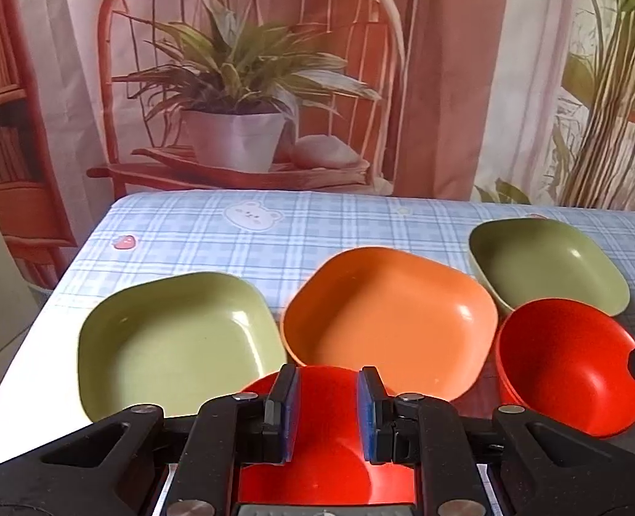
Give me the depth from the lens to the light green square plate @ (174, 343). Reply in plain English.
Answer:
Looks like 34.4 cm.
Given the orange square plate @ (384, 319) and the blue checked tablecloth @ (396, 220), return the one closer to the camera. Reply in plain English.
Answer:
The orange square plate is closer to the camera.
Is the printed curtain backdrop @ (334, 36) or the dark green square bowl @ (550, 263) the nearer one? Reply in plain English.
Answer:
The dark green square bowl is the nearer one.
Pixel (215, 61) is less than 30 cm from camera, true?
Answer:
No.
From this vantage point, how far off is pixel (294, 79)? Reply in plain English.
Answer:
Its depth is about 54.3 cm.
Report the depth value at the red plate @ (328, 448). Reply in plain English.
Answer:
It's about 27.4 cm away.
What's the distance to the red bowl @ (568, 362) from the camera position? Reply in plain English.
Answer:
31.0 cm.
